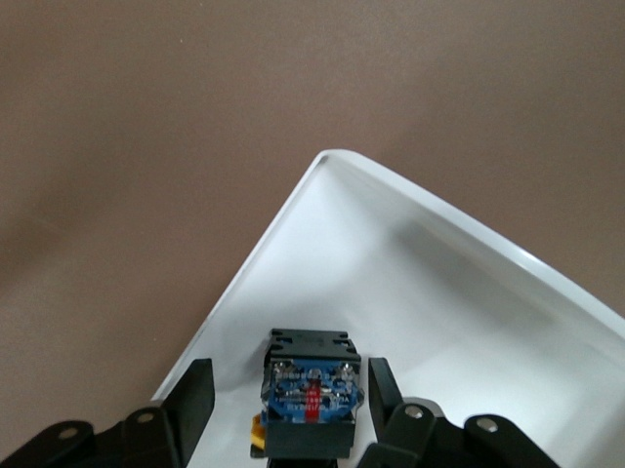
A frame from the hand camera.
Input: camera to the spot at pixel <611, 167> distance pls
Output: approximately 31.9 cm
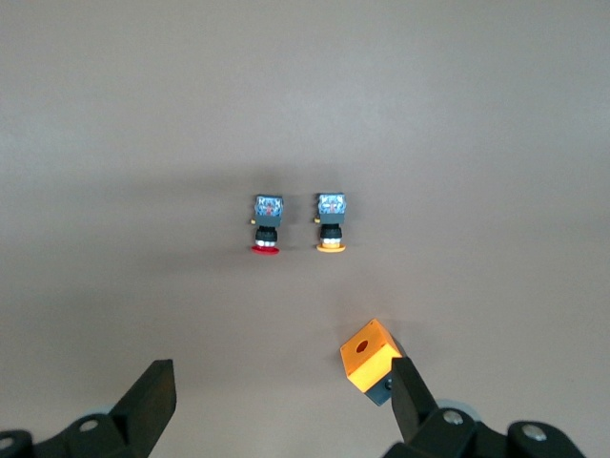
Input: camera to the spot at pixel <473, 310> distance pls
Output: approximately 55.2 cm
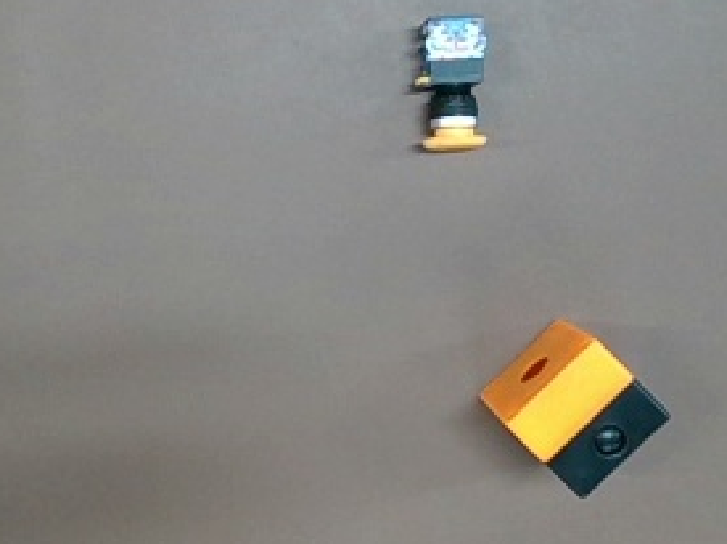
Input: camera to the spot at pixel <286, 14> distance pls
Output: approximately 63.2 cm
